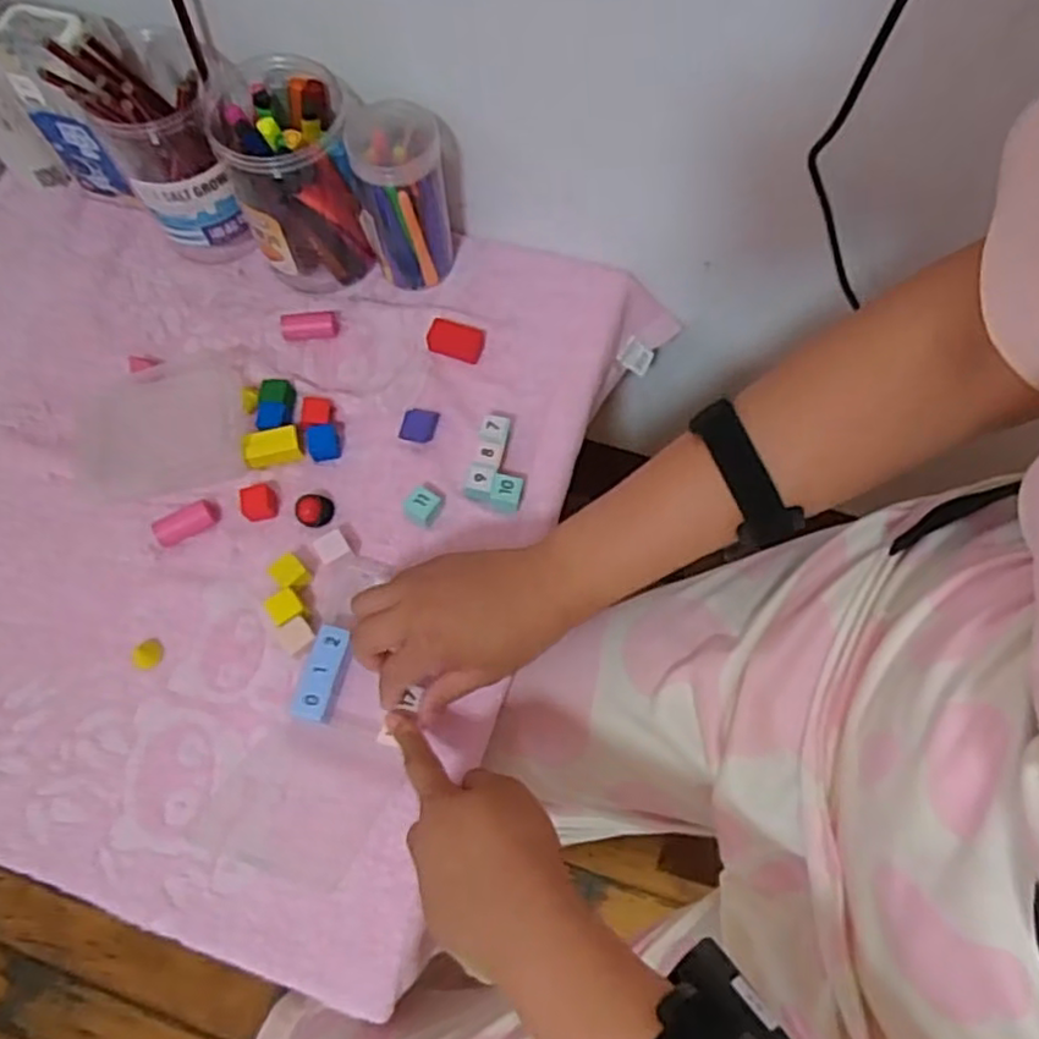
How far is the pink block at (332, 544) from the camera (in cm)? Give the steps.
Opposite edges: (315, 555), (346, 538)
True size ≈ 2.5 cm
Size in pixels = √((346 − 315)² + (555 − 538)²) = 35 px
Focal length ≈ 800 px
Distance from the camera = focal length × true size ÷ size in pixels = 800 × 2.5 ÷ 35 = 57.1 cm
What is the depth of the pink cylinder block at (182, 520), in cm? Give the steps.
Opposite edges: (154, 539), (219, 507)
True size ≈ 5.3 cm
Size in pixels = √((219 − 154)² + (539 − 507)²) = 72 px
Distance from the camera = focal length × true size ÷ size in pixels = 800 × 5.3 ÷ 72 = 58.9 cm
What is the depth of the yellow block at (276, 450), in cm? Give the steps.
Opposite edges: (241, 454), (301, 442)
True size ≈ 4.6 cm
Size in pixels = √((301 − 241)² + (454 − 442)²) = 61 px
Distance from the camera = focal length × true size ÷ size in pixels = 800 × 4.6 ÷ 61 = 60.3 cm
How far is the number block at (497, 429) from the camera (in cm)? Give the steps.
Opposite edges: (481, 424), (510, 430)
True size ≈ 2.2 cm
Size in pixels = √((510 − 481)² + (430 − 424)²) = 30 px
Distance from the camera = focal length × true size ÷ size in pixels = 800 × 2.2 ÷ 30 = 58.7 cm
